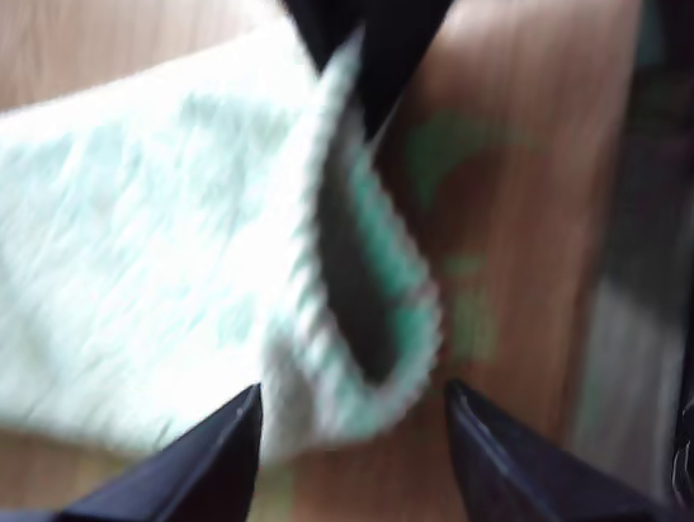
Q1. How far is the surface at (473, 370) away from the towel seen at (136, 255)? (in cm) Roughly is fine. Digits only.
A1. 13

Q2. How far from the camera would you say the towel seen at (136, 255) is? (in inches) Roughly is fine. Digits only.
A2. 8

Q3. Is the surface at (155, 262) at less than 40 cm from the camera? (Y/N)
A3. Y

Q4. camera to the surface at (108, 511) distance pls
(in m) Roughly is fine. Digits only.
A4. 0.08

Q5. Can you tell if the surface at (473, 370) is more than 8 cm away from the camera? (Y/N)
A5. Y

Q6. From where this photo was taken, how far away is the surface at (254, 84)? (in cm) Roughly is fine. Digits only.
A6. 19

